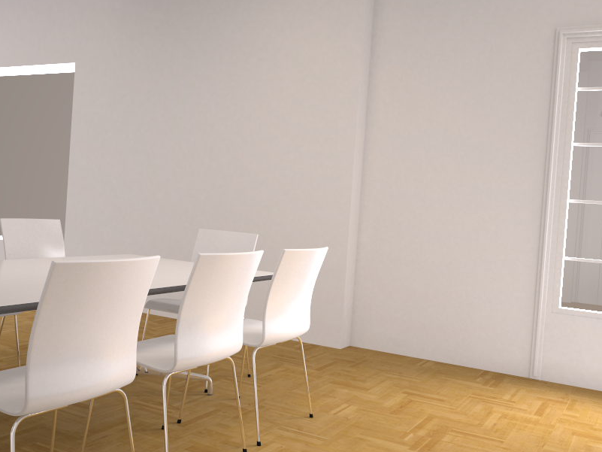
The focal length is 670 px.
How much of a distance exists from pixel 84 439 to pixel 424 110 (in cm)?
361

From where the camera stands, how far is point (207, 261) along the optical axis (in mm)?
2569

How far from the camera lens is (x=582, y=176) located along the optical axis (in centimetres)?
478

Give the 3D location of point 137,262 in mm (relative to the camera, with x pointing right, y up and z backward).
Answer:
(-538, -118, -2171)

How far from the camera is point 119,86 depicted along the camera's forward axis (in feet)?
21.5

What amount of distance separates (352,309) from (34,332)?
3.82 metres

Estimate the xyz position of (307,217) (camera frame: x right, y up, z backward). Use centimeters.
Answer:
(6, 7, -555)

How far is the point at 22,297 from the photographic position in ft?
8.07

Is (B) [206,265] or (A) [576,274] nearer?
(B) [206,265]

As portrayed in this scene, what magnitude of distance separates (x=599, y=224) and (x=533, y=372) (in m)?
1.15

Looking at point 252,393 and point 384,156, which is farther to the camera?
point 384,156

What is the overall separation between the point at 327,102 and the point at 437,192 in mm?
1162

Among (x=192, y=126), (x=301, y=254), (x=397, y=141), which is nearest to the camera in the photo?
(x=301, y=254)

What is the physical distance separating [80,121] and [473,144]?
398 cm

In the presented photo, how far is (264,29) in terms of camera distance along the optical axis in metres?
5.75

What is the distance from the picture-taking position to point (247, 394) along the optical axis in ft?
12.9

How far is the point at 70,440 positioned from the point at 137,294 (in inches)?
45.3

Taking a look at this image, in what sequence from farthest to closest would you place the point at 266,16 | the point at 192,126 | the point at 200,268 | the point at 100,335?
the point at 192,126
the point at 266,16
the point at 200,268
the point at 100,335

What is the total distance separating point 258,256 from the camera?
2887 mm

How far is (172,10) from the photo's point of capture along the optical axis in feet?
20.5

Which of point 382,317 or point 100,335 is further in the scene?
point 382,317

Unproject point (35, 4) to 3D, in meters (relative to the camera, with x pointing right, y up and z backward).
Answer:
(-2.88, 2.40, -7.12)

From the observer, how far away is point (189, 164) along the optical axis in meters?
6.13
